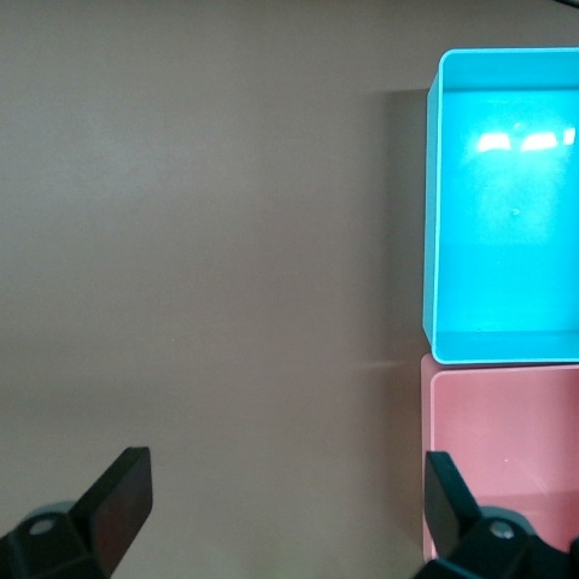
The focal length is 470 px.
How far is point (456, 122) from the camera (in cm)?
56.1
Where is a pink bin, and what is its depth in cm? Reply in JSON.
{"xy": [545, 440], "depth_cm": 62.0}
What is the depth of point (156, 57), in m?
0.553
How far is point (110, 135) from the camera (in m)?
0.567
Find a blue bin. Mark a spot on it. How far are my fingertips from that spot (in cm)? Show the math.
Where the fingertips would meet: at (291, 461), depth ≈ 16.4 cm
Blue bin: at (551, 141), depth ≈ 56.3 cm
Forward = object depth - fingertip depth = 56.3 - 16.4 = 39.9 cm
Right of the fingertips ≈ 28.9 cm
Down from the fingertips ≈ -24.2 cm
Total distance = sqrt(forward^2 + right^2 + down^2) = sqrt(39.9^2 + 28.9^2 + (-24.2)^2) = 54.9 cm
